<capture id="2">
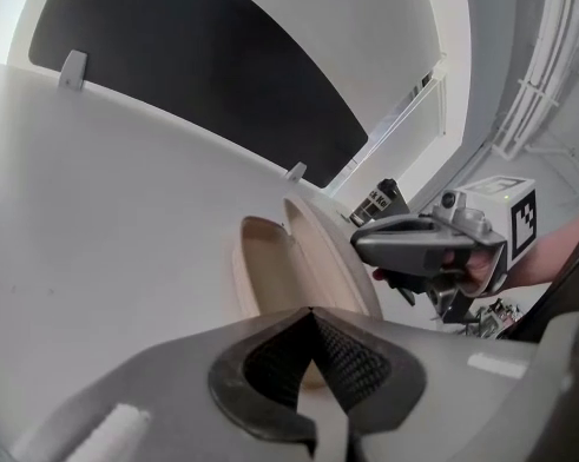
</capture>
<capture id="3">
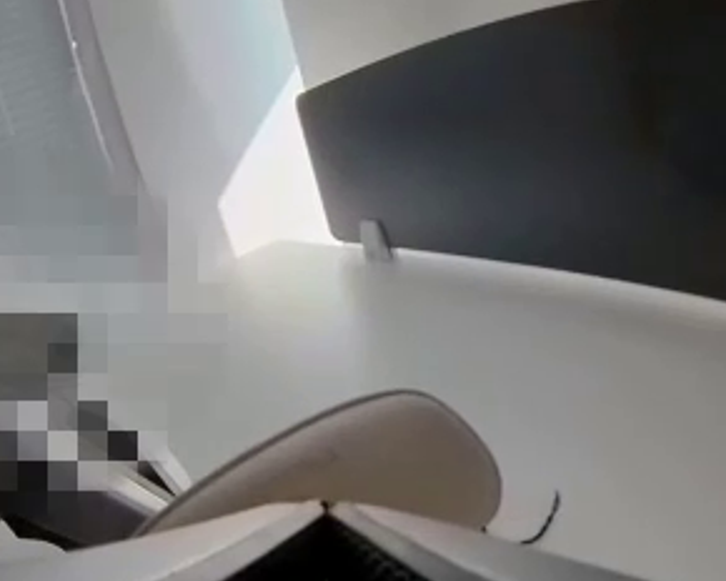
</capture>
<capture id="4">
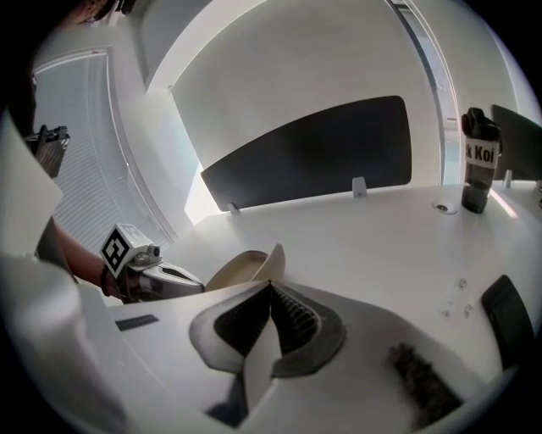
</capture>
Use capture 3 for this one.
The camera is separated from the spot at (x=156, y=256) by 69.2cm.
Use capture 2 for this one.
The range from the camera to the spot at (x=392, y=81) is 57.7cm.
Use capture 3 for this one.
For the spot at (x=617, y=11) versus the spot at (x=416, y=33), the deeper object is the spot at (x=416, y=33).
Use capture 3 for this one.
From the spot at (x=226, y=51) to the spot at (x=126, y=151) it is 30.1cm.
